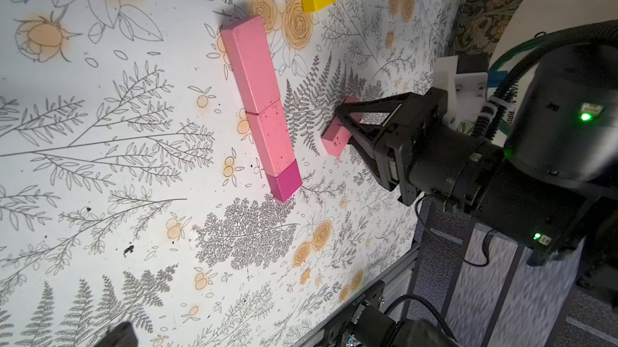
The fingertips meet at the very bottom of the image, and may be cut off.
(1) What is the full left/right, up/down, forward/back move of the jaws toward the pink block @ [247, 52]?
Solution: Left: 1.5 cm; up: 7.1 cm; forward: 15.1 cm.
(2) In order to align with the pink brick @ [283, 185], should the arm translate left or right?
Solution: Right.
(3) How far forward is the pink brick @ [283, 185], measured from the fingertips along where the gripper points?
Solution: 16.9 cm.
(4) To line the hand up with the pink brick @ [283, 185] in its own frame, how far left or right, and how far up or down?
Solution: Right: 1.4 cm; down: 4.0 cm.
